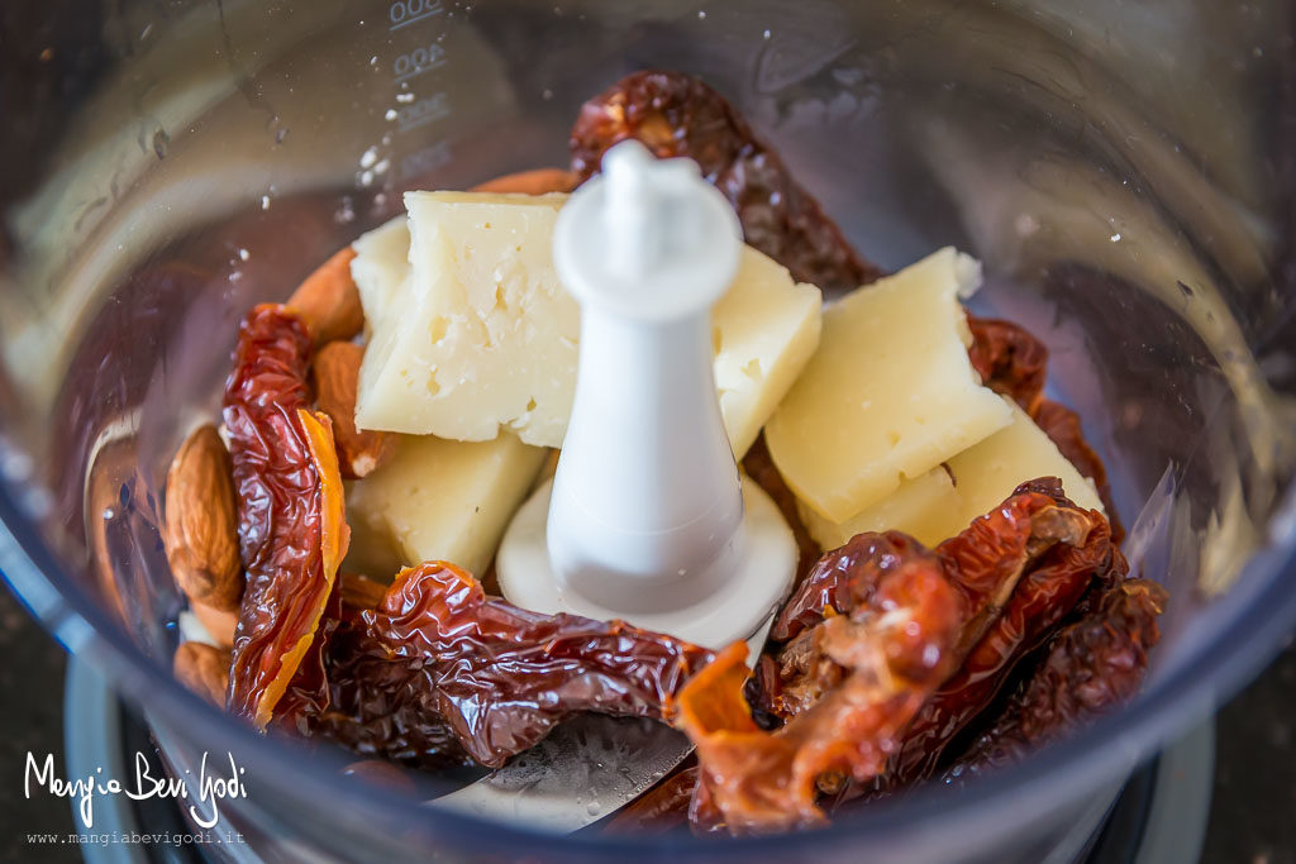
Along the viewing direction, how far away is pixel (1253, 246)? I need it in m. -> About 0.235 meters
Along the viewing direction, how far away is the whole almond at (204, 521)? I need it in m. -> About 0.231 meters
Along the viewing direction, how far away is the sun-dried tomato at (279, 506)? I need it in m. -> About 0.230 meters
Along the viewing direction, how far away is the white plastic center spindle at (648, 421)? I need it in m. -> About 0.204 meters
